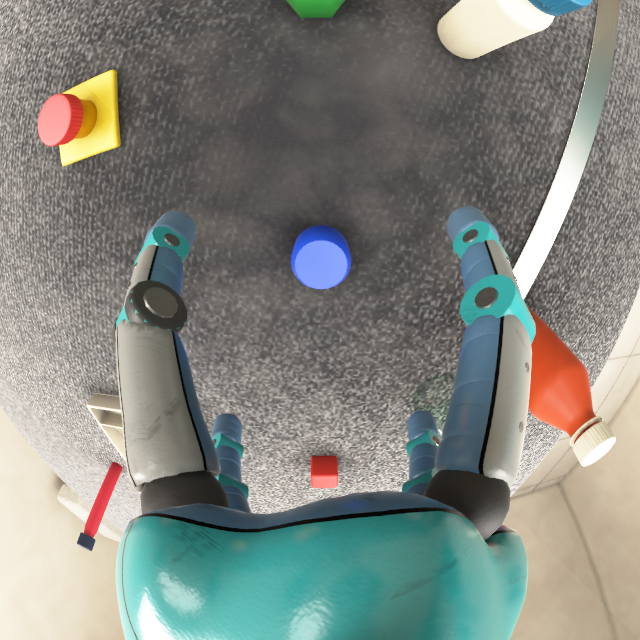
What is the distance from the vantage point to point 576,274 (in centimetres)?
22.1

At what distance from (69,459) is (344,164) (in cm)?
69.8

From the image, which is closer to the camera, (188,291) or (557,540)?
(188,291)

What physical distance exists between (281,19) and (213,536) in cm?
24.5

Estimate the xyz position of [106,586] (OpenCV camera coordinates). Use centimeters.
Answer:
(-151.2, 188.7, 115.9)

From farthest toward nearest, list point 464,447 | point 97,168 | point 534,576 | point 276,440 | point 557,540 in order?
point 557,540
point 534,576
point 276,440
point 97,168
point 464,447

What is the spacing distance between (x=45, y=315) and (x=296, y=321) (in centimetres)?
29.3

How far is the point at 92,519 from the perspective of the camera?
0.301 metres

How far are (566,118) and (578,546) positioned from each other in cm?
350.6

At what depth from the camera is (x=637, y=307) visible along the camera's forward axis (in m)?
1.094

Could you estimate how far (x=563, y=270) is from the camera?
0.220 m

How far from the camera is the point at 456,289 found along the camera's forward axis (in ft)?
0.766

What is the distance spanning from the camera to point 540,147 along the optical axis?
0.166 m

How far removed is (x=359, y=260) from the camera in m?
0.222

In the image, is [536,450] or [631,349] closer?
[536,450]

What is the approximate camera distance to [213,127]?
6.64 inches

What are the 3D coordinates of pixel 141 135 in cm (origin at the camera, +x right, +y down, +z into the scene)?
(-13.0, -13.5, 16.6)

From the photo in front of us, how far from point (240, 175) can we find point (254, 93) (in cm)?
5.9

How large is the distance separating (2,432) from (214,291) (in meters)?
1.660

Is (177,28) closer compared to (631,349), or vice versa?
(177,28)

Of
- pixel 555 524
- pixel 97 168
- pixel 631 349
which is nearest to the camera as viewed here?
pixel 97 168

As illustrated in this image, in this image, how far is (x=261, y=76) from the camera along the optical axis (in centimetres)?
15.1

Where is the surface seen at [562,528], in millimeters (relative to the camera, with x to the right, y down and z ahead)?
(2336, 2008, 1757)
